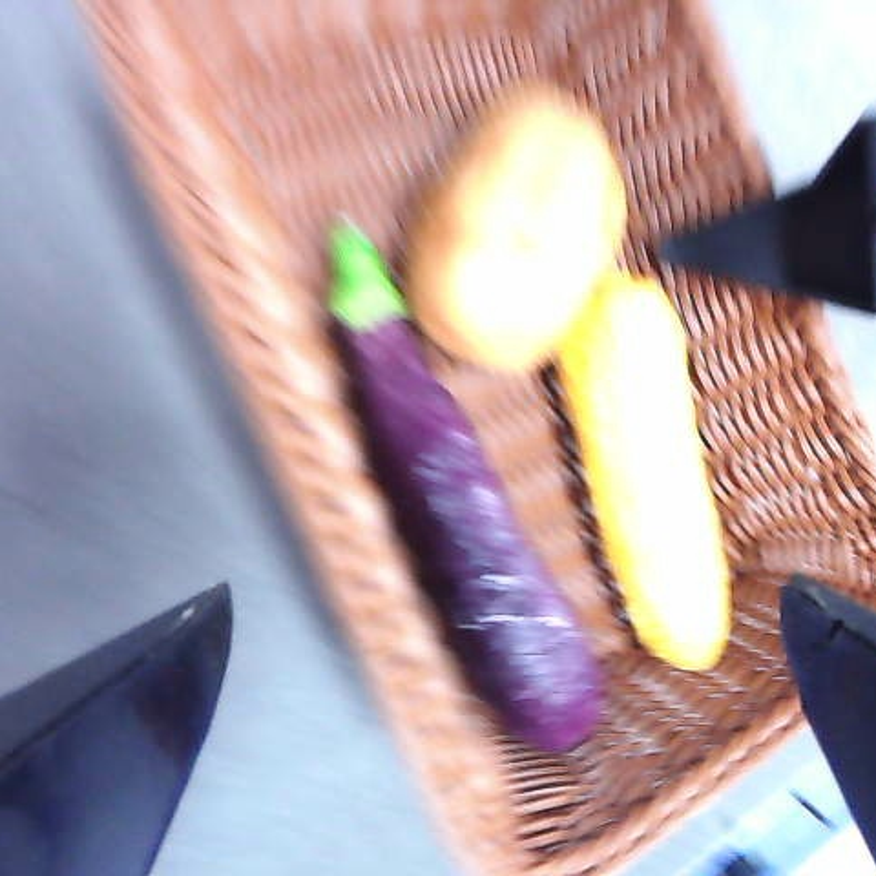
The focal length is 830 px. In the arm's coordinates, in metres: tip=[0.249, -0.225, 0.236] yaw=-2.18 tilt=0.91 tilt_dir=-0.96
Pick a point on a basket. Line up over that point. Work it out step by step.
Basket: pixel (325, 119)
Where the gripper would land: (270, 763)
Error right in the picture ≈ -0.025 m (as if seen from straight overhead; perspective puts the point's pixel right of the landing spot)
Error up in the picture ≈ 0.204 m
Picture right, in the arm's axes = (cos(yaw), sin(yaw)) = (cos(-2.18), sin(-2.18)) = (-0.572, -0.820)
Picture up, in the arm's axes = (-sin(yaw), cos(yaw)) = (0.820, -0.572)
Move = error right * picture right + error up * picture up = -0.025 * (-0.572, -0.820) + 0.204 * (0.820, -0.572) = (0.182, -0.096) m
Goal = tip + move = (0.249, -0.225) + (0.182, -0.096) = (0.431, -0.321) m
Length of the move = sqrt(0.182^2 + (-0.096)^2) = 0.206 m
Lined up to begin with (within 0.02 m)? 0.206 >= 0.02, so no
